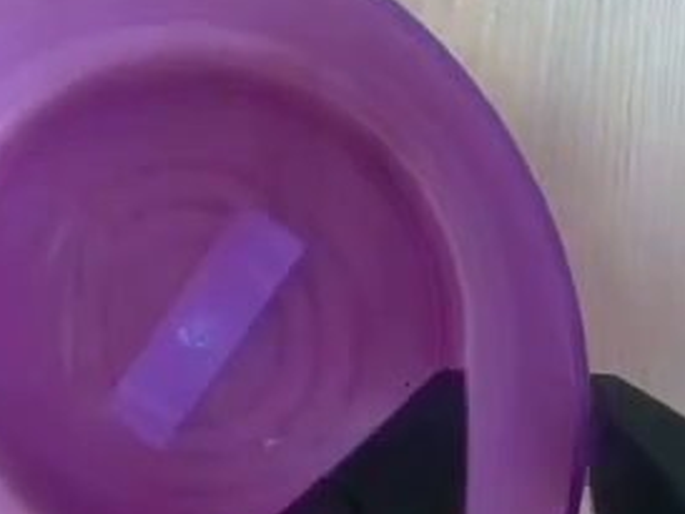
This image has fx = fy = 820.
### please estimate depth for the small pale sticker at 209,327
0.137 m

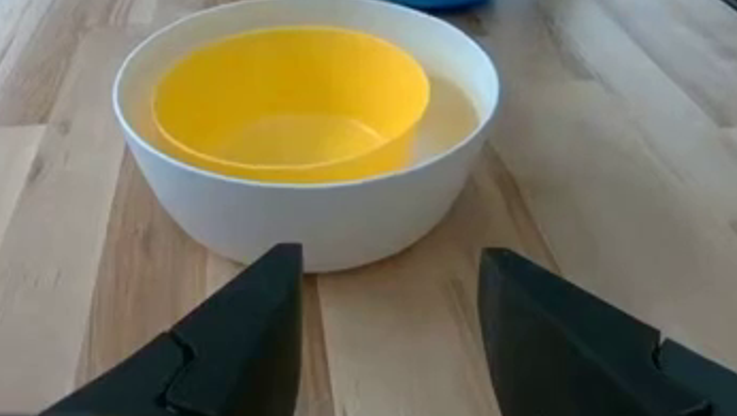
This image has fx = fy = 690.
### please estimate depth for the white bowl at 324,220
0.253 m

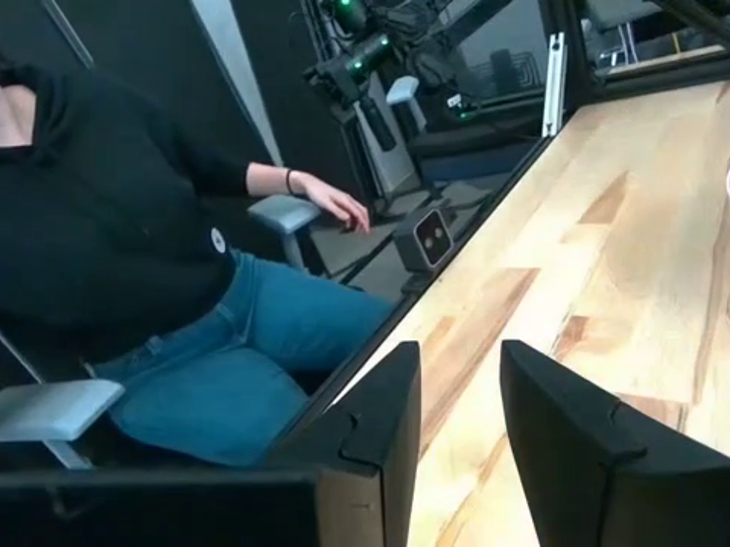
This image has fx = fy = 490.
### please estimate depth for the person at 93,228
0.821 m

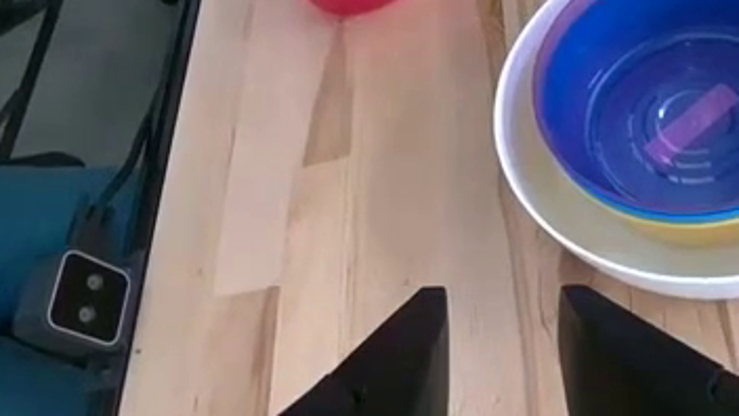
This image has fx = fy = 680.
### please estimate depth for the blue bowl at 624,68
0.283 m

